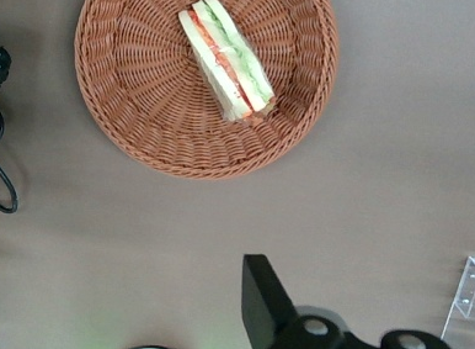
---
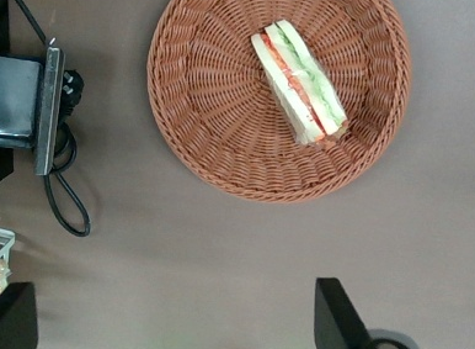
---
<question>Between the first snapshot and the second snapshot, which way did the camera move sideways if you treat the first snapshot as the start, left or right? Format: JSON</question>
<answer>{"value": "left"}</answer>
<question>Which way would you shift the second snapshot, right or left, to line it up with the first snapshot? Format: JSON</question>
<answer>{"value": "left"}</answer>
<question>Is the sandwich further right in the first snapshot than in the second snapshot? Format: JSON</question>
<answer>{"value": "no"}</answer>
